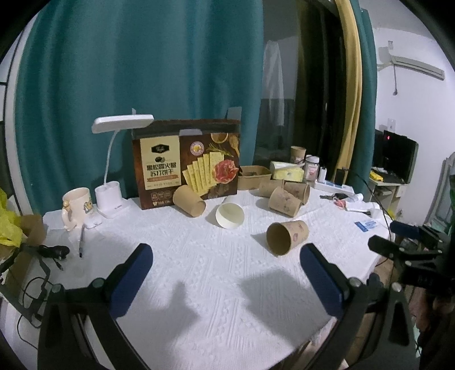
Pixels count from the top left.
Q1. If the white cup at (x=229, y=215) is to end up where the mug is now, must it go right or left in the camera view?
A1. Left

Q2. If a box is put right beside the printed brown cup at (x=278, y=240) on its left-hand side in the picture, is it horizontally closer to the white desk lamp than the printed brown cup at (x=278, y=240) is?
A2. Yes

Q3. Sliding the printed brown cup at (x=278, y=240) away from the white desk lamp? Push it right or left, as the camera sees it?
A3. Right

Q4. Which side of the mug is the inner side, facing the white cup at (x=229, y=215), in the image, right or left?
A4. Right

